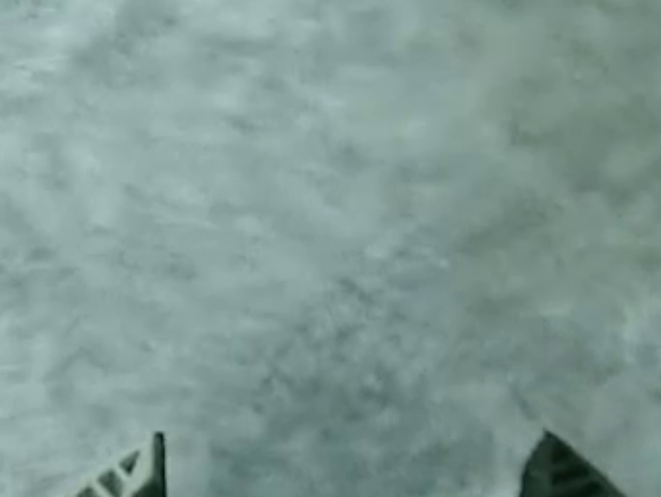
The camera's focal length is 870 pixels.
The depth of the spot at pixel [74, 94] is 0.148m.
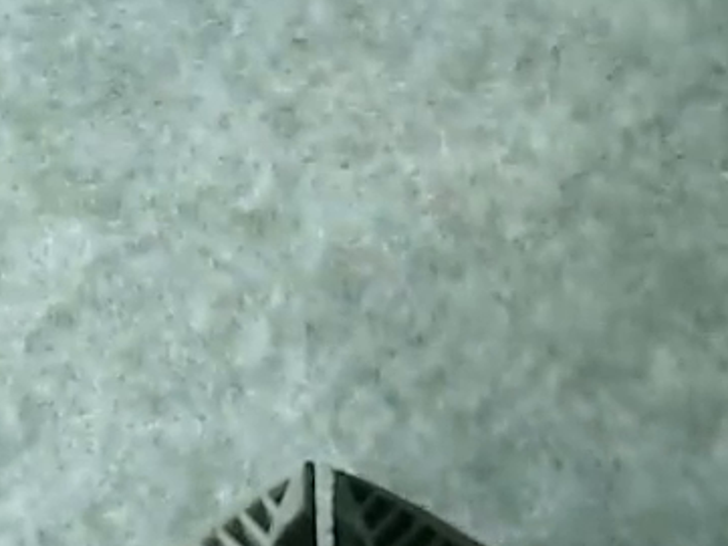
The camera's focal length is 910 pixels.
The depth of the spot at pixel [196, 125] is 0.168m.
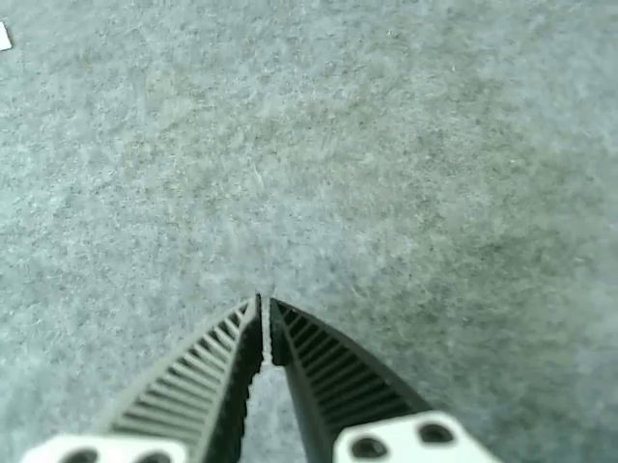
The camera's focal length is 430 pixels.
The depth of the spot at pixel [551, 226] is 0.167m.
